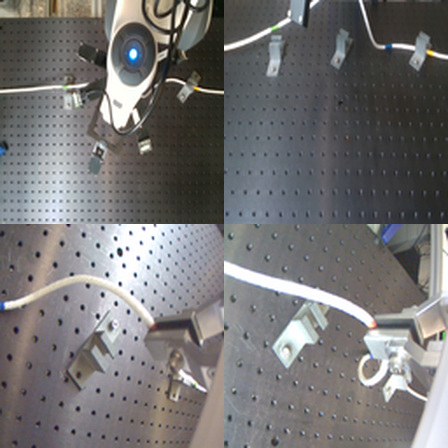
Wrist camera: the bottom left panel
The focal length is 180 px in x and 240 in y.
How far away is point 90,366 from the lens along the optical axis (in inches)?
9.56

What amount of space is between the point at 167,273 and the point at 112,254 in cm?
12.8

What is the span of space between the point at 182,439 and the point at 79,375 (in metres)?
0.286

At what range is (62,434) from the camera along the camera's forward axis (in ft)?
0.727

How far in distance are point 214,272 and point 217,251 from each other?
7.7cm

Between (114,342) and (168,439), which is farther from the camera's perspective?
(168,439)

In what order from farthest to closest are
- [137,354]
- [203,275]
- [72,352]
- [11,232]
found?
[203,275] → [137,354] → [72,352] → [11,232]

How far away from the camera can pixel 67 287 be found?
0.749ft

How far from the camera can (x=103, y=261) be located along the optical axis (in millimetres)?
260

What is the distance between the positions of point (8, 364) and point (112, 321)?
0.478ft

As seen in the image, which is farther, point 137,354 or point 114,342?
point 137,354

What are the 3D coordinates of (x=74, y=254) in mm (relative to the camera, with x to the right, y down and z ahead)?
(-52, -83, 233)

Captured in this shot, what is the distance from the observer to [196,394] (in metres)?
0.410

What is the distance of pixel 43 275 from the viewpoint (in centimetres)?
20.9

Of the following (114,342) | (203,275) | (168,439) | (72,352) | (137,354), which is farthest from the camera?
(203,275)

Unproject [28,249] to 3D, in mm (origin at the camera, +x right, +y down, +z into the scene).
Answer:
(-103, -80, 198)

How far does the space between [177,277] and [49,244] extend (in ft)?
0.862

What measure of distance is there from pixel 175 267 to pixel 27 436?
1.155 ft

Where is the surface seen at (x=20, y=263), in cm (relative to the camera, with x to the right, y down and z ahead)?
(-11.1, -6.6, 19.2)

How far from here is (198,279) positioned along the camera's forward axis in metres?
0.417

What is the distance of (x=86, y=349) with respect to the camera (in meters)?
0.225

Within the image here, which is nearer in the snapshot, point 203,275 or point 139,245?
point 139,245

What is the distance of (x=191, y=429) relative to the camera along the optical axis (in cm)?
40.2
